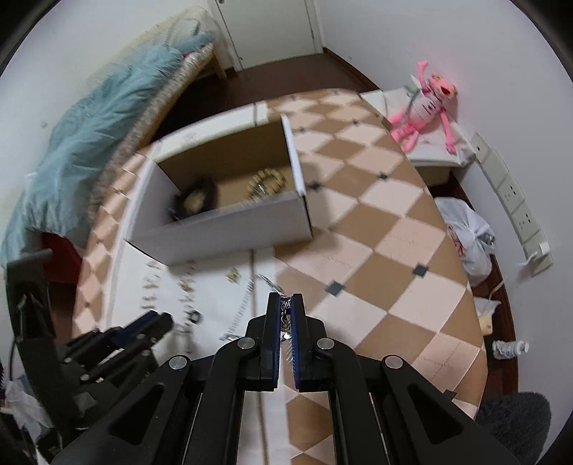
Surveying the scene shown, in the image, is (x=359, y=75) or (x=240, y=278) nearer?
(x=240, y=278)

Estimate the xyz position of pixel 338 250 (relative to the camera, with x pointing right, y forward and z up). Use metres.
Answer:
(0.051, 0.204, -0.007)

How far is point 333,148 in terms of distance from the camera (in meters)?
0.269

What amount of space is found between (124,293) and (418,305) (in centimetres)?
34.2

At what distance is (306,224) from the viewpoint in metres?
0.192

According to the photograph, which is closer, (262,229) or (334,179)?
(262,229)

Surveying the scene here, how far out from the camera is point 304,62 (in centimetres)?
153.6

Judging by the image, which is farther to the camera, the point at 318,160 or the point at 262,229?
the point at 318,160

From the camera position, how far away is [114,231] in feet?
0.983

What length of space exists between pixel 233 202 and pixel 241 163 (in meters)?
0.053

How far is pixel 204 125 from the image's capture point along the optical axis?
1.246 feet

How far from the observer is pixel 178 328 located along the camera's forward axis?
7.90 inches

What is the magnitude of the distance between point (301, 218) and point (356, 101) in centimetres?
29.0

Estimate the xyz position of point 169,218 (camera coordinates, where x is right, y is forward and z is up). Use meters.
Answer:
(-0.149, 0.258, 0.032)

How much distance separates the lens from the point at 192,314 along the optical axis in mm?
205

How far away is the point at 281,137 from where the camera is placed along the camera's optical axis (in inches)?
9.28

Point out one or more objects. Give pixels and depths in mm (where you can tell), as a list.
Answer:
- pink plush toy (429, 104): 487 mm
- table (376, 233): 204 mm
- chain (243, 307)

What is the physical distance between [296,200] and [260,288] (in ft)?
0.300
